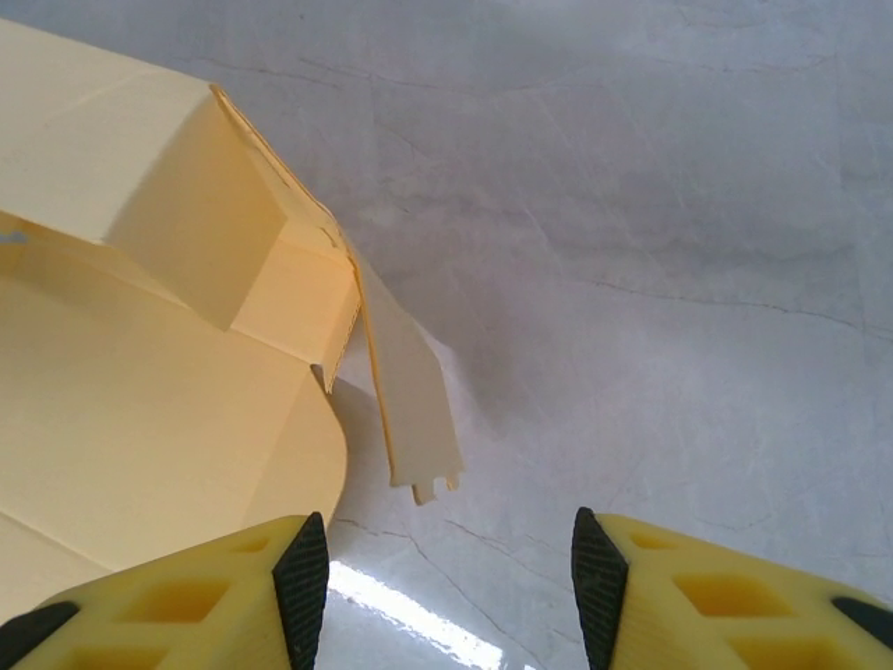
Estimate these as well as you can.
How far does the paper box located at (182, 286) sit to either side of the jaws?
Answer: 0.059 meters left
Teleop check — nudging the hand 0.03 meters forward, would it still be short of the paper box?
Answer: yep
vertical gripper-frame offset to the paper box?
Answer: 0.029 meters up
